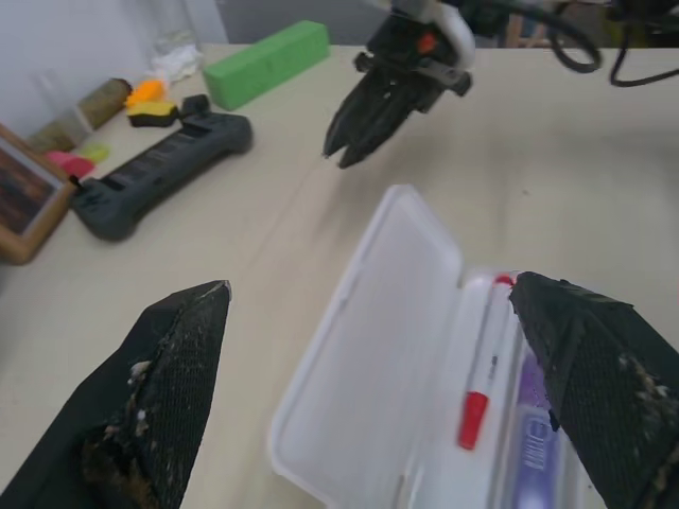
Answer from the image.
The point at (270,271) sits 0.359 metres from the camera.
The camera is separated from the point at (333,313) by 0.219 metres.
The nearer to the camera, of the point at (334,128) and the point at (628,395), is the point at (628,395).
Of the point at (415,97) and the point at (477,458), the camera is closer to the point at (477,458).
The distance between the lens and the point at (653,428) is 0.060 metres.
A straight line from the point at (334,128) to the point at (333,313) would be 0.131 metres long.
Straight-line distance, the point at (415,97) to the point at (628,395): 0.256 metres.
